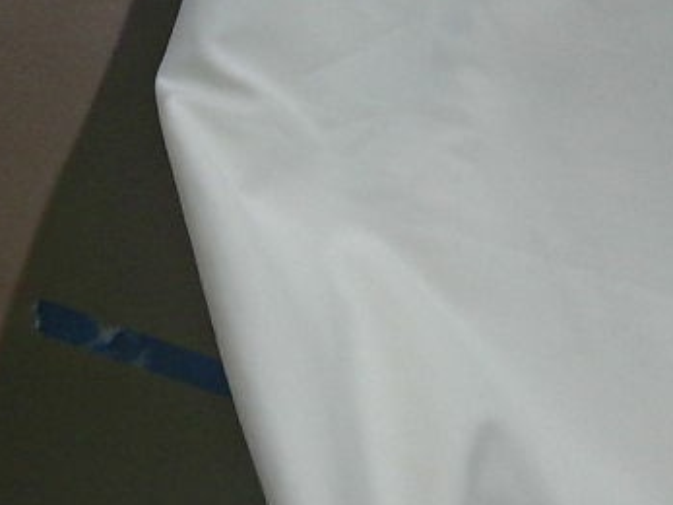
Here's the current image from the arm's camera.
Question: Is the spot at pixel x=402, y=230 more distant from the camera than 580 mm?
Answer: no

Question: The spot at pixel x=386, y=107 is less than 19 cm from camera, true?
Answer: no

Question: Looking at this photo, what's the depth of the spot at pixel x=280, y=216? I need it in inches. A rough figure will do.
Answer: 10 in

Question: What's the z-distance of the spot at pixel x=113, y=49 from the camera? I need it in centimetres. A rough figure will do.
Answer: 25 cm

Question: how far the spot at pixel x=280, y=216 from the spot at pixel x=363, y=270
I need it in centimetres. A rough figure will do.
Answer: 3 cm

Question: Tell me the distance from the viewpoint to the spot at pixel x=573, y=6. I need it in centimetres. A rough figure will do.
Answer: 27 cm

